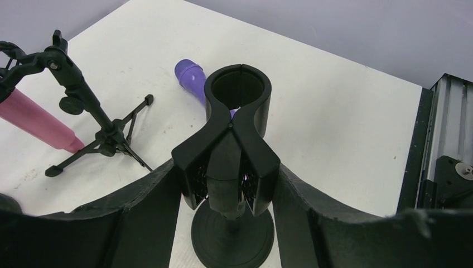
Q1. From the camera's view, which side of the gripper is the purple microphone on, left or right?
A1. left

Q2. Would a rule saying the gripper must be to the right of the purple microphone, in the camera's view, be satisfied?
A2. yes

